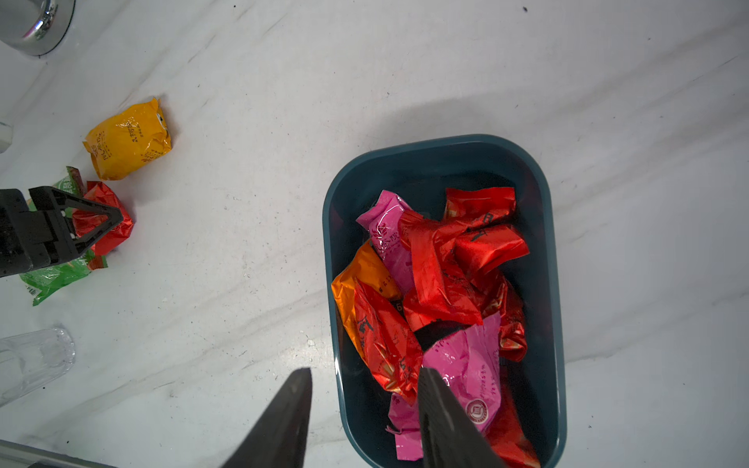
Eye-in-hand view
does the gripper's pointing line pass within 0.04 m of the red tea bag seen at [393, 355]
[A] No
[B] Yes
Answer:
[A] No
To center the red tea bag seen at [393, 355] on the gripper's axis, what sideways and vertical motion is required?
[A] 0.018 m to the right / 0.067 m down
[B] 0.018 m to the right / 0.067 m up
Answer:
[A] 0.018 m to the right / 0.067 m down
